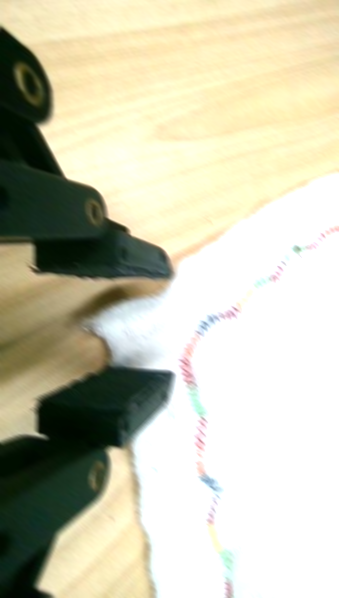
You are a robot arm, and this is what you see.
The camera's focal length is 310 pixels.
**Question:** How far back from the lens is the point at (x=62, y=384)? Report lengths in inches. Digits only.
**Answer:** 4.1

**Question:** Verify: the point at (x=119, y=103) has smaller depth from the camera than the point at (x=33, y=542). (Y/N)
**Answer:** N

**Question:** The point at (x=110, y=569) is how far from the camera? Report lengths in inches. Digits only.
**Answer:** 4.3

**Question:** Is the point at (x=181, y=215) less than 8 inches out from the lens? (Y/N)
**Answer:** Y

